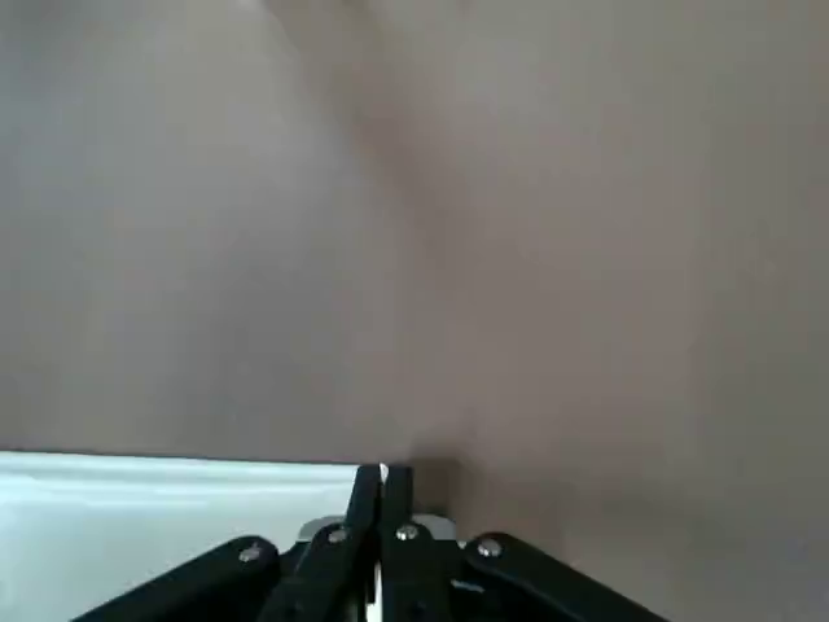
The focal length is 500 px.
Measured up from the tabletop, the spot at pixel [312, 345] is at 0 inches.
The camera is 7 inches above the tabletop.
